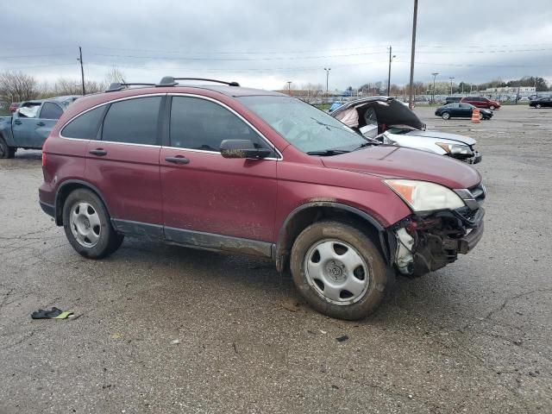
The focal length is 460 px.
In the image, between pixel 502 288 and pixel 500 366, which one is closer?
pixel 500 366

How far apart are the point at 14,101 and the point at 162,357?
51.6 metres

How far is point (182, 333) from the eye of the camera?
3529 mm

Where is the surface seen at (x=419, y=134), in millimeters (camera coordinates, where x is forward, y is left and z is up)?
(8484, -2624, 1316)

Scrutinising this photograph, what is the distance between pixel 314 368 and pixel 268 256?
116cm

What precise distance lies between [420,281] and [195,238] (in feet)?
7.19

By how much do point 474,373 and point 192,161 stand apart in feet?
9.13

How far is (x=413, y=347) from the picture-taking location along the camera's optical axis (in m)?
3.30

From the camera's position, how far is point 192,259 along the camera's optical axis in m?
5.20

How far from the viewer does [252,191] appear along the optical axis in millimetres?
3916

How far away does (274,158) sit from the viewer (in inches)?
151

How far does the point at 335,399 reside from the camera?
2.73m

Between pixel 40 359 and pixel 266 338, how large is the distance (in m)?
1.58

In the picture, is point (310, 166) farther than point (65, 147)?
No

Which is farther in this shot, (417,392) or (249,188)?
(249,188)

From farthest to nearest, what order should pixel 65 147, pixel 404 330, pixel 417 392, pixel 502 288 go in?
1. pixel 65 147
2. pixel 502 288
3. pixel 404 330
4. pixel 417 392

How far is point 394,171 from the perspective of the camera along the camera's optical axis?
11.5 ft

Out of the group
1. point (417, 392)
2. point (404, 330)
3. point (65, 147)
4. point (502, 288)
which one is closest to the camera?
point (417, 392)

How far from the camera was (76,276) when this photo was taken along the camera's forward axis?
4723mm

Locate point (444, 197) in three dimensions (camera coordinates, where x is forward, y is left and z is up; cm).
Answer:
(343, -125, 7)

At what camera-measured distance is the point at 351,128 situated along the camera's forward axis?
5125mm

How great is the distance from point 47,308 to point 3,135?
12646mm

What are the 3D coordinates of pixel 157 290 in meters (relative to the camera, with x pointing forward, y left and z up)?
(4.36, 1.11, -0.78)
